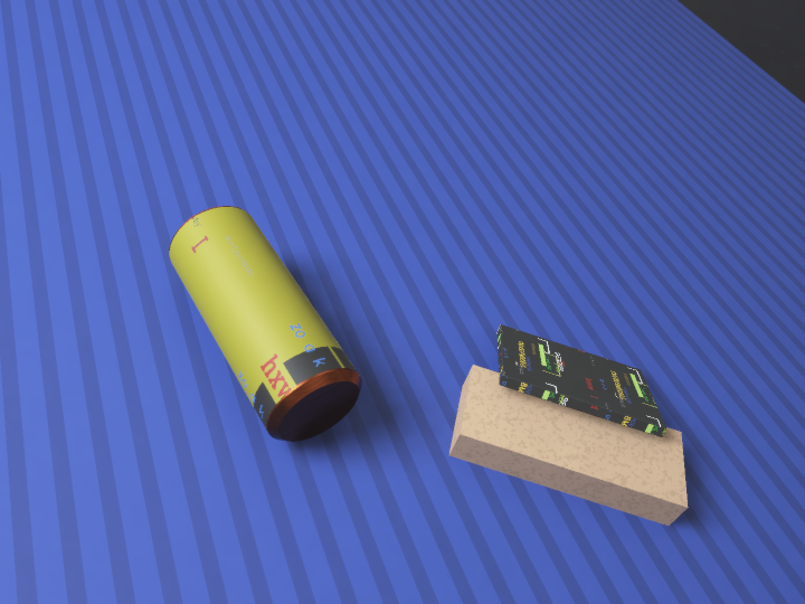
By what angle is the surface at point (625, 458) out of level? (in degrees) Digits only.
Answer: 0
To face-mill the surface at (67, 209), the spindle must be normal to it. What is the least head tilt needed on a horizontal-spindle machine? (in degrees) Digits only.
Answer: 90
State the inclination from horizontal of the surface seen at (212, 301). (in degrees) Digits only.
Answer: 64
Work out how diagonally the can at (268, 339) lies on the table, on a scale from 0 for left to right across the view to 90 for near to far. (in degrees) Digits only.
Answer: 57
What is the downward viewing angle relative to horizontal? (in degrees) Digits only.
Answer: 44
